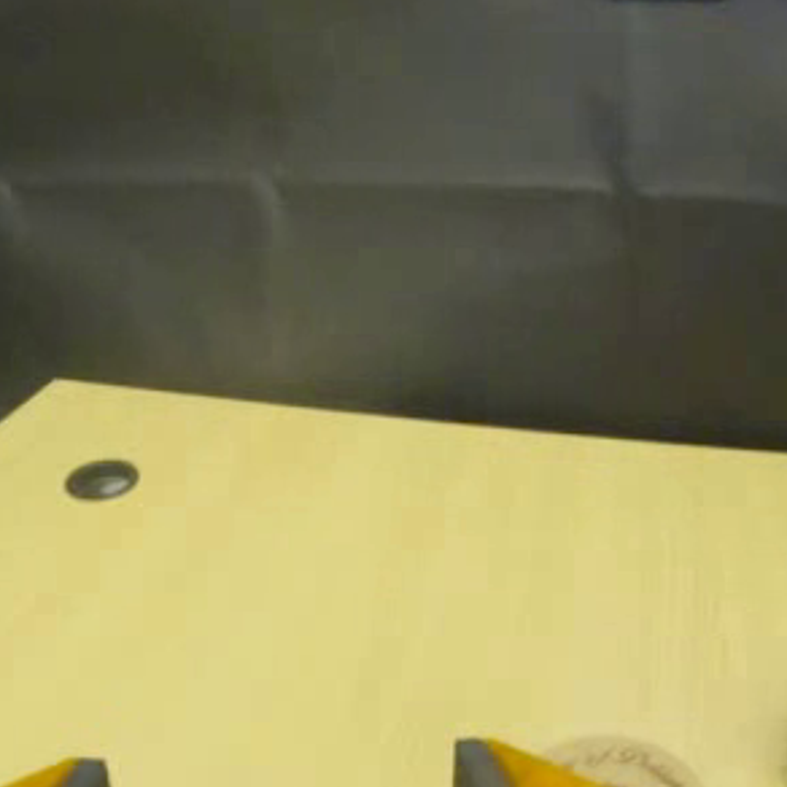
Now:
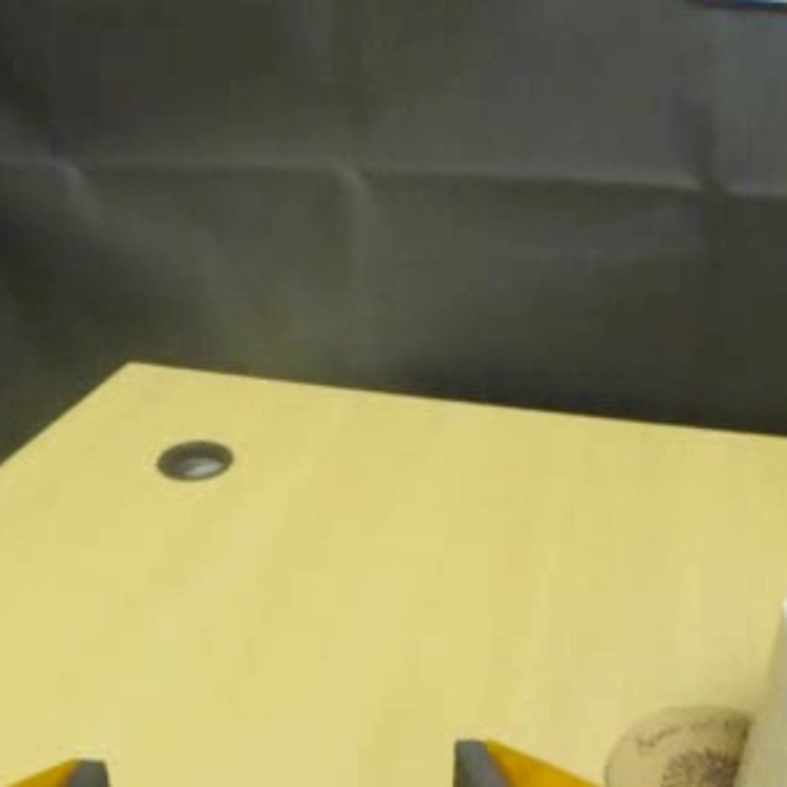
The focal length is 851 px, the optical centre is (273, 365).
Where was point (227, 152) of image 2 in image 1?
[144, 167]
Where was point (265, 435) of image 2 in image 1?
[174, 452]
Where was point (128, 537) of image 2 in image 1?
[39, 555]
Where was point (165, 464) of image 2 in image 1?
[75, 483]
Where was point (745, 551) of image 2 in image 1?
[669, 564]
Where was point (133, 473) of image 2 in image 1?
[43, 491]
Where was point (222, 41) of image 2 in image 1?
[135, 57]
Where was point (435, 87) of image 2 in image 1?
[343, 95]
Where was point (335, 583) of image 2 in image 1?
[223, 602]
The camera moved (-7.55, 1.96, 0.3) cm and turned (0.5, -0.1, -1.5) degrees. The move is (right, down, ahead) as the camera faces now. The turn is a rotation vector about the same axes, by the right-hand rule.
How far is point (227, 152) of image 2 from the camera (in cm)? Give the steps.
In image 1: (144, 167)
Lens distortion: too large to triangulate
Depth by eye ≈ 82.7 cm
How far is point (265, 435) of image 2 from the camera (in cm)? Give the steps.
In image 1: (174, 452)
Lens distortion: too large to triangulate
Depth by eye ≈ 72.0 cm
